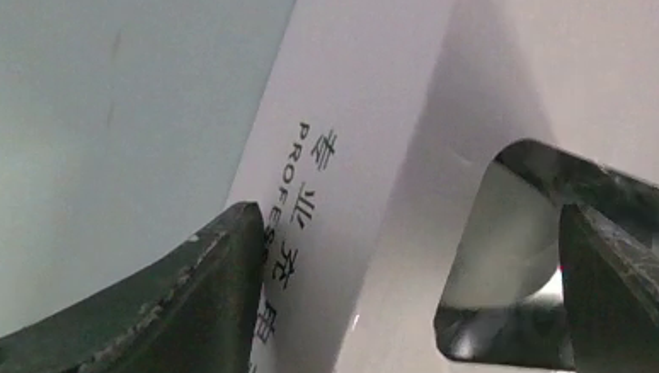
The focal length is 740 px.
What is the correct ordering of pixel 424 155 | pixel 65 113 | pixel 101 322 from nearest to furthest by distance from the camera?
1. pixel 101 322
2. pixel 424 155
3. pixel 65 113

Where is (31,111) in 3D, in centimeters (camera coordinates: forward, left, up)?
(15.1, 5.8, 1.5)

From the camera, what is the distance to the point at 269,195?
0.157 m

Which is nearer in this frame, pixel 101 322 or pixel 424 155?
pixel 101 322

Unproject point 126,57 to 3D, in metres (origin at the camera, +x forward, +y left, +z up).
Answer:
(0.155, 0.041, 0.027)

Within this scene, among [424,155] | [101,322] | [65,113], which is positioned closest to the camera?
[101,322]

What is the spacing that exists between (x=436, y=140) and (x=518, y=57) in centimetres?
2.3

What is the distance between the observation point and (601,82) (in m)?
0.143

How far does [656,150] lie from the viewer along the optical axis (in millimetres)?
155

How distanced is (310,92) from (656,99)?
2.94 inches

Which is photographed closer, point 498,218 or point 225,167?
point 498,218

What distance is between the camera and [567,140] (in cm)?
14.2

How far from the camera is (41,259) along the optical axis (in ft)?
0.524

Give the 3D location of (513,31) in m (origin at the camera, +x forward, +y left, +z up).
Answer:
(0.130, -0.034, 0.028)

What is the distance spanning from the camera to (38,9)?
5.74 inches

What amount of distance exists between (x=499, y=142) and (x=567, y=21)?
2.7cm

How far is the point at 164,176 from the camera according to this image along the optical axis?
0.166 meters

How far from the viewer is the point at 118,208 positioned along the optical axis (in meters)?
0.164

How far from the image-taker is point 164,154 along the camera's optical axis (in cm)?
16.4

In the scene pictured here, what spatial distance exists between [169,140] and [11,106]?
0.102 ft

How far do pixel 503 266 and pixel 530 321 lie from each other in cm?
1.5

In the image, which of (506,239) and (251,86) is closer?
(506,239)

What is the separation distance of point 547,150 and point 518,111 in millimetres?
12
